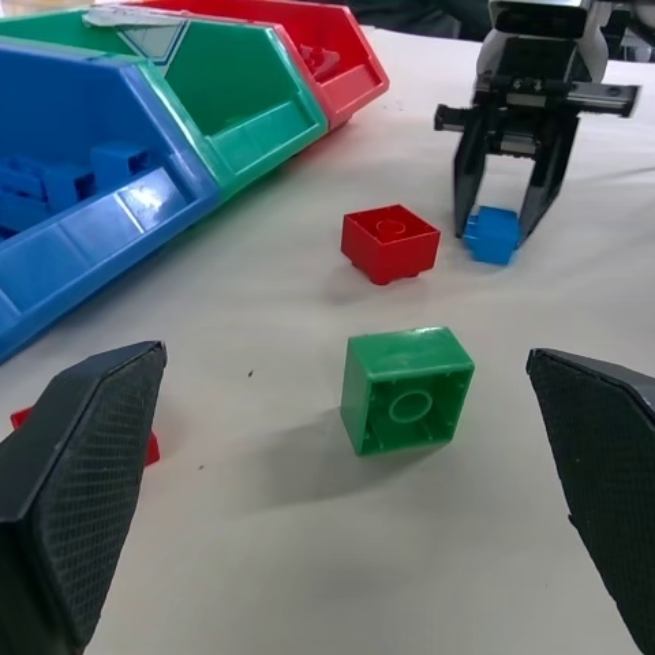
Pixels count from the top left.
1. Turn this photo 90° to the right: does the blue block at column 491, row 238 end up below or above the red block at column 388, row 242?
below
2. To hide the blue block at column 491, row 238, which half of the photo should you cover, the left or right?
right
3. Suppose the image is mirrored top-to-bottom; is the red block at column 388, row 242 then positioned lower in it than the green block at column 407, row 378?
yes
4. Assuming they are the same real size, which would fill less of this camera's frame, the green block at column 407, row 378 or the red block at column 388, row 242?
the red block
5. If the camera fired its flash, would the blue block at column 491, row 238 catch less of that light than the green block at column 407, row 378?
yes
